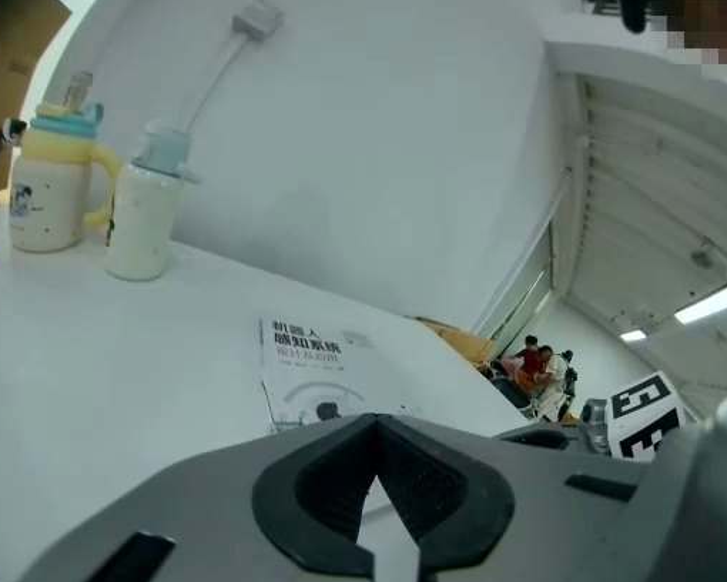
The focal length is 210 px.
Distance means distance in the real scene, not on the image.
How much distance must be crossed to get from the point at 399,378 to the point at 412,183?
60.8 centimetres

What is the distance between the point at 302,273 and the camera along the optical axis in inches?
24.51

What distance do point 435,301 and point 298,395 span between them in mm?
997

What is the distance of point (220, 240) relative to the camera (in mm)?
467

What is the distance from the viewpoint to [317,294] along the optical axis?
491 mm

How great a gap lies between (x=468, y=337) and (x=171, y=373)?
1.651m

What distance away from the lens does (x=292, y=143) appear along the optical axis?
449mm

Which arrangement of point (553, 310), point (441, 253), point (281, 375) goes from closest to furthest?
point (281, 375), point (441, 253), point (553, 310)

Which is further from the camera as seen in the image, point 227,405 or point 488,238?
point 488,238

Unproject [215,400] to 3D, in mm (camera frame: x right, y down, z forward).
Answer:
(-125, 89, 147)

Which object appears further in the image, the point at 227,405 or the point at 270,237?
the point at 270,237

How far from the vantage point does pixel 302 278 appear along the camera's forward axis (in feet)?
2.068

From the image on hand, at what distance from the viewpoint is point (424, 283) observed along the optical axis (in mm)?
962

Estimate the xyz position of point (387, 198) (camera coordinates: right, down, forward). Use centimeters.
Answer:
(7.2, -28.8, 64.8)

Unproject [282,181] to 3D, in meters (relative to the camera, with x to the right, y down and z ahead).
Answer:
(-0.194, -0.267, 0.483)

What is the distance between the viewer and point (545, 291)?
11.604 ft

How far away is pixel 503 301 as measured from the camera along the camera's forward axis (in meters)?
2.391

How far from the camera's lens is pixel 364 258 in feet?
2.358

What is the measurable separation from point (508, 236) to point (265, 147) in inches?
54.47

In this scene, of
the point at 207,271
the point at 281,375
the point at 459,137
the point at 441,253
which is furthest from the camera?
the point at 441,253

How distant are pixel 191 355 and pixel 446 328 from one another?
1224 mm

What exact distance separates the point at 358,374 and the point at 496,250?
129.1cm
